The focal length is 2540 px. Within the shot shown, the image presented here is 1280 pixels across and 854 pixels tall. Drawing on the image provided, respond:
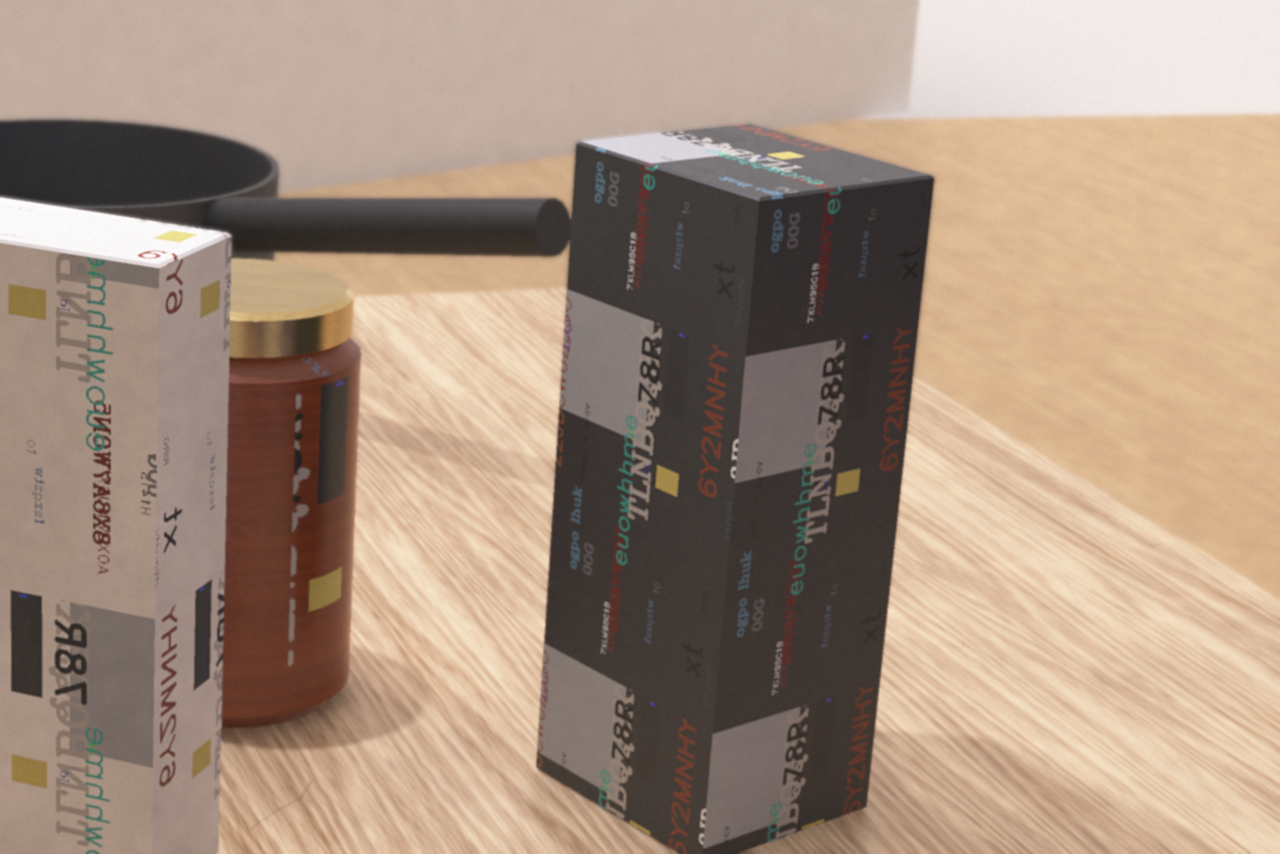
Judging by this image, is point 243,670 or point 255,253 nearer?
point 243,670

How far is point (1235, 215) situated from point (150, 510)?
15.999 ft

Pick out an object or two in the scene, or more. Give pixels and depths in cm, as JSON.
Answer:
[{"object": "box", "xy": [728, 478], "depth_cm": 67.6}]

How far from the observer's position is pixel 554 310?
125.1 centimetres

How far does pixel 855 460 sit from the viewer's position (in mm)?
704

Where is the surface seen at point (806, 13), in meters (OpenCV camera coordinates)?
(0.380, -0.944, 5.790)

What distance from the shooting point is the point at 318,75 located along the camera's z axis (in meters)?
4.864

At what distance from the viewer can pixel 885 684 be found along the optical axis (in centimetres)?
84.1

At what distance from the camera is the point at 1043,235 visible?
4.988 m

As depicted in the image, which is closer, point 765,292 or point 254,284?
point 765,292

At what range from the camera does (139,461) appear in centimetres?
62.6

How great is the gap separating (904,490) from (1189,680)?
0.639 feet

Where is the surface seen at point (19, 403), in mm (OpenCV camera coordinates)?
(-155, -6, 632)

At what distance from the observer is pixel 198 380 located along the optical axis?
63.9 cm

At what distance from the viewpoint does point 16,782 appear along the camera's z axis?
2.181 ft

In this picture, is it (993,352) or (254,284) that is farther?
(993,352)

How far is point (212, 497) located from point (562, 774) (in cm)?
15.4

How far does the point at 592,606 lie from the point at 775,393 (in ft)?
0.311
